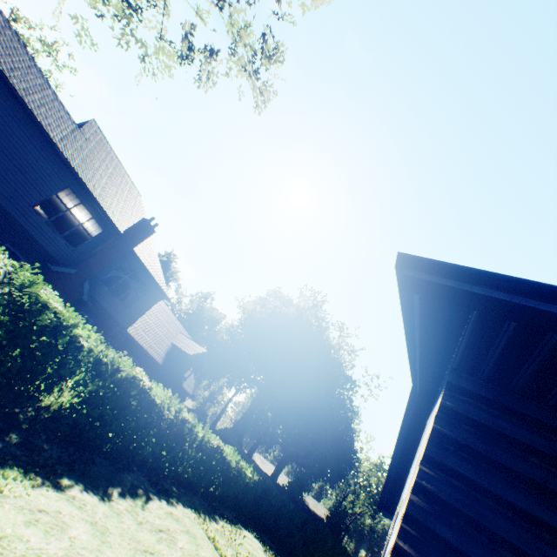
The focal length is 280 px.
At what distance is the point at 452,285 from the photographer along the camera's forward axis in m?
2.04

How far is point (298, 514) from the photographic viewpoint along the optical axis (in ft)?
64.1

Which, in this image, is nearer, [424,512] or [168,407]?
[424,512]

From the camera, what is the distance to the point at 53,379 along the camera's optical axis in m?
7.16

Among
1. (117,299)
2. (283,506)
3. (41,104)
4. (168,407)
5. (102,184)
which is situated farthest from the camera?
(283,506)

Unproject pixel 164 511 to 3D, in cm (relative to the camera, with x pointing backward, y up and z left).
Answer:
(-845, -706, 344)

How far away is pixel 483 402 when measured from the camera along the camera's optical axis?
2.54 metres

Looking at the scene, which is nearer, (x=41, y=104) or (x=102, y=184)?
(x=41, y=104)

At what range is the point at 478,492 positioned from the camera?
2123mm

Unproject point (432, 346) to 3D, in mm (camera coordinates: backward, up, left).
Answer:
(-3721, -913, -2064)

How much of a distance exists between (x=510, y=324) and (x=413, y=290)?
72cm

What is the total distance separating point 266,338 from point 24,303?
47.1 metres

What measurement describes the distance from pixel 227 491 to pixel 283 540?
6.87 m

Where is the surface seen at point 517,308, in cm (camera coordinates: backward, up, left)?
(-185, -20, -159)

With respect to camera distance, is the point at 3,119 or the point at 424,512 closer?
the point at 424,512

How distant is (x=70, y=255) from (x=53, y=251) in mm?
803

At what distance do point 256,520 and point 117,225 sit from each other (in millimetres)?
21921

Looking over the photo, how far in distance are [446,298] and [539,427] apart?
1410mm

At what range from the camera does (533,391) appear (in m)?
2.41

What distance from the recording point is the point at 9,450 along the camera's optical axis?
18.7ft

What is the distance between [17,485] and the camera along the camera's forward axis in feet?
16.4

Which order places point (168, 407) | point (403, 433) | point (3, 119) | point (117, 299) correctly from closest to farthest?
1. point (403, 433)
2. point (168, 407)
3. point (3, 119)
4. point (117, 299)

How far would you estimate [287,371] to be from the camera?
50.3 metres
